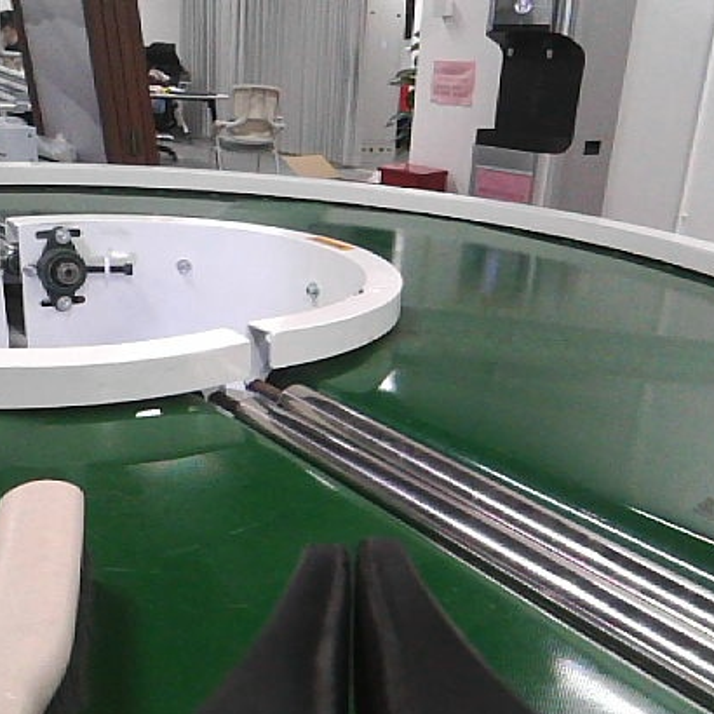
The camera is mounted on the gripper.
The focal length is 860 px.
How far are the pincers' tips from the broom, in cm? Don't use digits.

twenty-two centimetres

